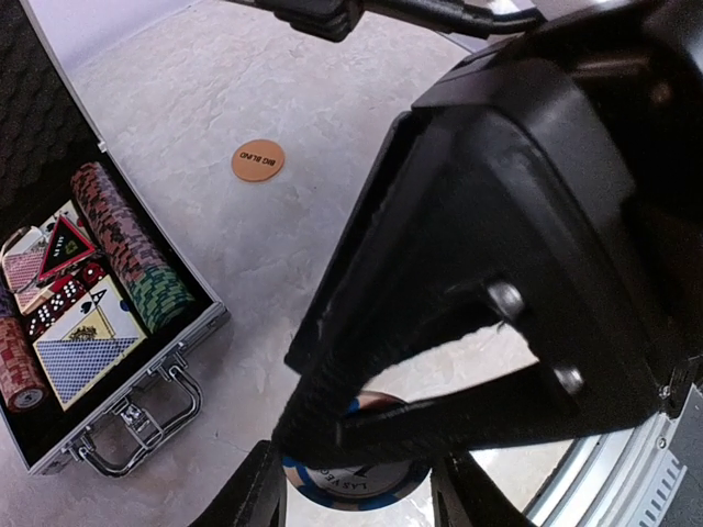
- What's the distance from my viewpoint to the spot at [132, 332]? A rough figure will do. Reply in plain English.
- I'd estimate 24 cm.
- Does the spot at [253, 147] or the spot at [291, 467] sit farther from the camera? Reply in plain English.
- The spot at [253, 147] is the more distant one.
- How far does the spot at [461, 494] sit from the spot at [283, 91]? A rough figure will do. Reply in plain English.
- roughly 40 cm
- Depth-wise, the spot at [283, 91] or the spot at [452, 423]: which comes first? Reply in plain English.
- Should be the spot at [452, 423].
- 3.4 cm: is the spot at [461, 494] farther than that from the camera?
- Yep
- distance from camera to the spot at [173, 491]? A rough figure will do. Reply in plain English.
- I'd say 22 cm.
